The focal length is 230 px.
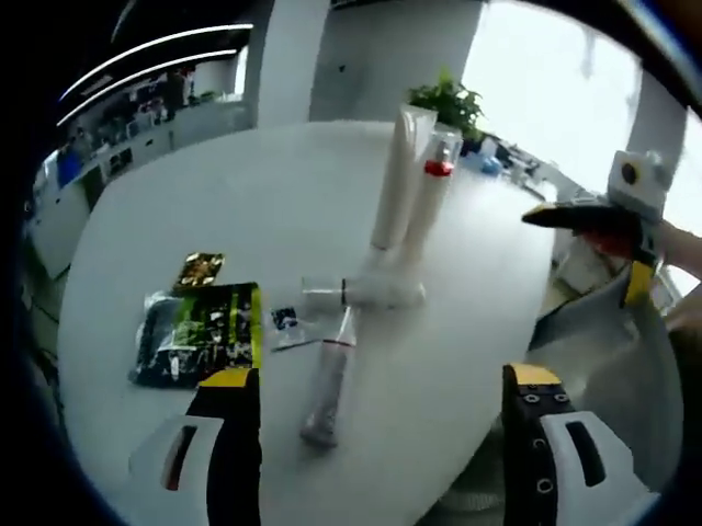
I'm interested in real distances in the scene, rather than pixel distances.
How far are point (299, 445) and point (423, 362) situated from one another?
13.3 cm

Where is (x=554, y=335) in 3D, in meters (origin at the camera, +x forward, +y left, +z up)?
(0.232, -0.243, -0.089)

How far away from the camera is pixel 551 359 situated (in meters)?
0.21

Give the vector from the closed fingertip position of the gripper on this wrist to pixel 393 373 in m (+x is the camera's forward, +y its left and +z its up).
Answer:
(0.067, -0.020, -0.041)

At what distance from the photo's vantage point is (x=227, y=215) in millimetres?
315

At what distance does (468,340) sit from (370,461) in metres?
0.16

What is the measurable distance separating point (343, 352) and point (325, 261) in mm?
135

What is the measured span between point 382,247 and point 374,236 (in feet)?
0.05

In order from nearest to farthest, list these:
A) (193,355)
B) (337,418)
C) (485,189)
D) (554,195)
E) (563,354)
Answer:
(337,418) < (193,355) < (563,354) < (485,189) < (554,195)

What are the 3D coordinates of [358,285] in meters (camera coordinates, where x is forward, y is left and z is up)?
(0.223, 0.014, -0.015)

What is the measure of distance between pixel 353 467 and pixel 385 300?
6.29 inches

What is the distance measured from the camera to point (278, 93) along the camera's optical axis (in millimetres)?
1842

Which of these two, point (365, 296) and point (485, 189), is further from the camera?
point (485, 189)

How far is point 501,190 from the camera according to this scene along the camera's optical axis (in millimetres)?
668

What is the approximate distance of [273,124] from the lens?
6.868 ft

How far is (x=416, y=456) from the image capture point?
0.450ft

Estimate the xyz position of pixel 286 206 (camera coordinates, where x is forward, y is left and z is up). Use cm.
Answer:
(35.4, 14.1, 10.4)

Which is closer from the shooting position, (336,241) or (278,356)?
(278,356)

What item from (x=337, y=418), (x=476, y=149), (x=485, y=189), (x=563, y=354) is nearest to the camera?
(x=337, y=418)

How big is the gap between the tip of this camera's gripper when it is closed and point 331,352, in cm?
5.3

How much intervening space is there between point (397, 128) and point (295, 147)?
56.5 centimetres

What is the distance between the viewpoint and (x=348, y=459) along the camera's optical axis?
130 millimetres

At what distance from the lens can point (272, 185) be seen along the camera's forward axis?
402mm

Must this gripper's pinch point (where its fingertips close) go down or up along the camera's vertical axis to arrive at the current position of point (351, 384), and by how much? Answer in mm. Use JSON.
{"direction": "down", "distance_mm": 45}

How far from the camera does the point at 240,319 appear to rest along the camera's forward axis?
0.646ft

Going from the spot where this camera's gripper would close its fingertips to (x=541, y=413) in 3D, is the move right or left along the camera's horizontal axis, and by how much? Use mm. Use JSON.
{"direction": "right", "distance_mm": 64}
